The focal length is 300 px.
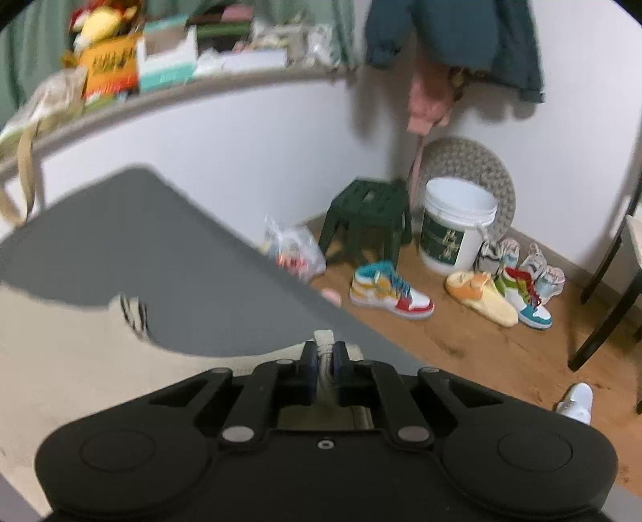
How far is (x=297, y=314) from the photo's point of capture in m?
0.215

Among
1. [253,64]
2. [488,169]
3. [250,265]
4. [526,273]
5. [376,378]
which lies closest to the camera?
[376,378]

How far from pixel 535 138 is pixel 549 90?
0.681ft

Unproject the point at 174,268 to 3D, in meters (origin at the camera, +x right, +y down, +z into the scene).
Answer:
(-0.140, -0.011, 0.255)

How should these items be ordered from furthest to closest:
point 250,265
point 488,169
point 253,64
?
point 488,169
point 253,64
point 250,265

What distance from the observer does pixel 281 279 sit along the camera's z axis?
0.799 ft

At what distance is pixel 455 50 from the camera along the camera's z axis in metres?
0.551

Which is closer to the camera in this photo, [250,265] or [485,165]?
[250,265]

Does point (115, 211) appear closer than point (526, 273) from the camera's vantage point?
Yes

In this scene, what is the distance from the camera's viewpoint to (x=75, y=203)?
1.307ft

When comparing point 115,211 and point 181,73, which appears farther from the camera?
point 181,73

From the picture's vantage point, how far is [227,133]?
683 mm

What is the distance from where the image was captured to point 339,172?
1062 millimetres

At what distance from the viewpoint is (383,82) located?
38.17 inches

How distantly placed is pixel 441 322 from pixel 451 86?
73.9cm

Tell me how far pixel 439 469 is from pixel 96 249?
389 millimetres

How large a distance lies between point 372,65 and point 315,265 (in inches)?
23.56

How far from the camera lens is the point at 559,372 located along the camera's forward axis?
632mm

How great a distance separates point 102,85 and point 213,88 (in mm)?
397

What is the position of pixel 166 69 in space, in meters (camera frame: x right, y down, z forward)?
(-0.388, -0.512, 0.521)

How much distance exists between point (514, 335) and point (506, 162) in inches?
26.73

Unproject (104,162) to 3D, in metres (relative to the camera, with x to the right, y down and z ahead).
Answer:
(-0.480, -0.255, 0.485)

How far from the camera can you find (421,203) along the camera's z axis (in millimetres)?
1009
